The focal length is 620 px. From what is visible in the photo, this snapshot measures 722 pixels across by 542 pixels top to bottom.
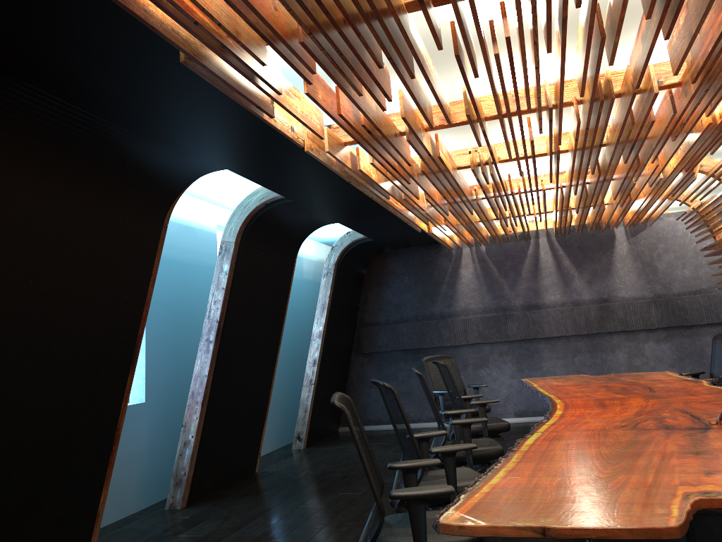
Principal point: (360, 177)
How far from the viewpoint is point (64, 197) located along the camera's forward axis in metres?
4.37

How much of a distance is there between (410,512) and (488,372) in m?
8.06

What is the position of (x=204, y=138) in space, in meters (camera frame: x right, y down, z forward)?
(-1.17, -0.29, 4.62)

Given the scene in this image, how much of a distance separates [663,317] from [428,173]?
6.21m

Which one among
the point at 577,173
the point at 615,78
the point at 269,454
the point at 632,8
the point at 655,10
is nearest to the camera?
the point at 655,10

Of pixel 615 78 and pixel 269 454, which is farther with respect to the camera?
pixel 269 454

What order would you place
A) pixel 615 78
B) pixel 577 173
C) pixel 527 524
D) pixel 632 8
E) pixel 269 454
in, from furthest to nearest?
pixel 269 454
pixel 577 173
pixel 615 78
pixel 632 8
pixel 527 524

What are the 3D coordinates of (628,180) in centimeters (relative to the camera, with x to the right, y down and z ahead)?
(291, 2, 673)

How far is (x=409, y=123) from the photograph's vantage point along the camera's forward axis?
433 centimetres

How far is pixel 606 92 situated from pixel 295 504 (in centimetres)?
478

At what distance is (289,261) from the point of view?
8.12 metres

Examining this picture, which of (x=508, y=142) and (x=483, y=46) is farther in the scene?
(x=508, y=142)

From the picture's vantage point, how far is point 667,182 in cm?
711

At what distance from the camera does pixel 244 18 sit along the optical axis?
9.12 ft

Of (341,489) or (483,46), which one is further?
(341,489)

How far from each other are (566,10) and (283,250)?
5.60 m

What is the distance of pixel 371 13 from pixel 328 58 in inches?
15.9

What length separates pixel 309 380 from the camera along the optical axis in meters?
9.55

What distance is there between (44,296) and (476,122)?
3402 mm

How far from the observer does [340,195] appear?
6739mm

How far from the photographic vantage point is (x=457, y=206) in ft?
24.9

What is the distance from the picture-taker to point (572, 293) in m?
10.3

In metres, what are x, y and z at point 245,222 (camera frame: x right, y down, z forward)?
(-1.28, 0.49, 6.84)
